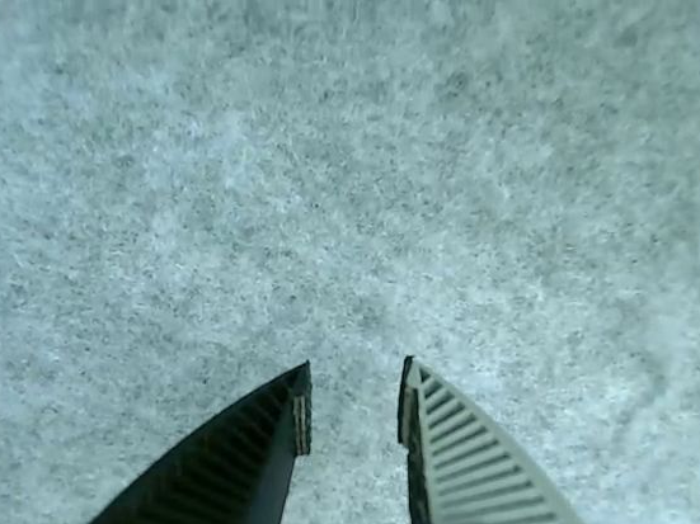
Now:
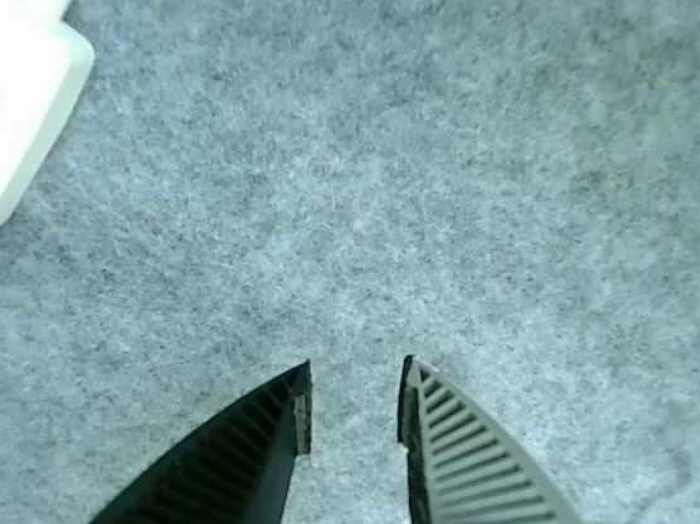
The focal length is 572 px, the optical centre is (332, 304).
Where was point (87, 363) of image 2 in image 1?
[24, 379]
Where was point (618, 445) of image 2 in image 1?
[572, 358]
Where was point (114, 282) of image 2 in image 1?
[26, 294]
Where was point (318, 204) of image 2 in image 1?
[192, 174]
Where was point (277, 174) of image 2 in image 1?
[144, 152]
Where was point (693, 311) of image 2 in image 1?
[607, 199]
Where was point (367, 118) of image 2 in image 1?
[214, 76]
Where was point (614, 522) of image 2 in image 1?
[594, 439]
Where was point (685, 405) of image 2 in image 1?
[631, 301]
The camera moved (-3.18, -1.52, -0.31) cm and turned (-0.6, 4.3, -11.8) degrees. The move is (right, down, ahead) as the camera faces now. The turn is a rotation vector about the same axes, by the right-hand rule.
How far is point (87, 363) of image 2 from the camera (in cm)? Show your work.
In image 1: (24, 379)
Lens distortion: small
Without the rotation = (24, 379) rotated by (0.6, -4.3, 11.8) degrees = (-42, 304)
Shift in x = -42 - 87 = -129 px
Pixels from centre = -42 - 332 = -374 px
Depth = (focal length * move right - pixels from centre * move ahead) / shift = (572 * (-3.18) - (-374) * (-0.31)) / (-129) = (-1818.96 - 115.94) / (-129) = -1934.9 / (-129) = 15.0 cm
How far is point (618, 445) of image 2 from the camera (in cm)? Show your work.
In image 1: (572, 358)
Lens distortion: small
Without the rotation = (572, 358) rotated by (0.6, -4.3, 11.8) degrees = (508, 393)
Shift in x = 508 - 618 = -110 px
Pixels from centre = 508 - 332 = 176 px
Depth = (focal length * move right - pixels from centre * move ahead) / shift = (572 * (-3.18) - 176 * (-0.31)) / (-110) = (-1818.96 - (-54.56)) / (-110) = -1764.4 / (-110) = 16.0 cm
